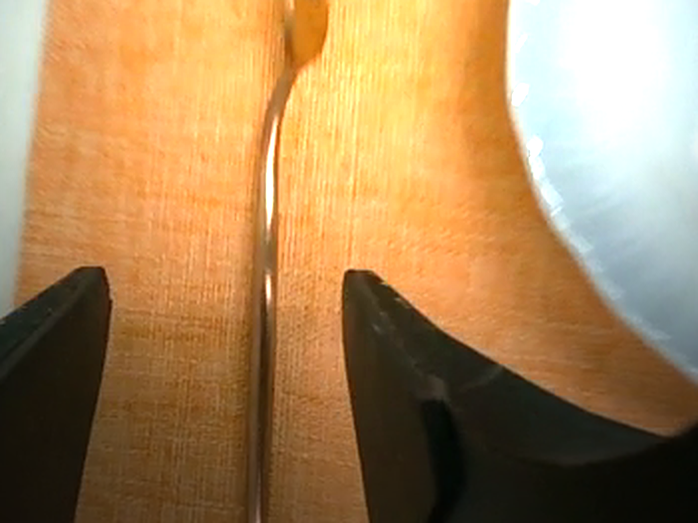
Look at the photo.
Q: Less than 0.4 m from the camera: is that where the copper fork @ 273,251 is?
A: yes
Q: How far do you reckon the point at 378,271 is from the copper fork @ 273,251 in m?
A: 0.030 m
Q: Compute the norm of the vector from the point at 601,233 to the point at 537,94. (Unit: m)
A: 0.036 m
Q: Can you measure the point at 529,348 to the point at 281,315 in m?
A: 0.069 m
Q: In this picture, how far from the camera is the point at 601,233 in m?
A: 0.190 m
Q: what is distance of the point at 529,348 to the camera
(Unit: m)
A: 0.223 m
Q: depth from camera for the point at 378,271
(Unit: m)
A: 0.224 m
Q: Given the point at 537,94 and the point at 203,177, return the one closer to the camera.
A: the point at 537,94
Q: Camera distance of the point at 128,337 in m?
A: 0.218 m
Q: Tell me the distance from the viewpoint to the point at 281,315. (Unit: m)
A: 0.224 m
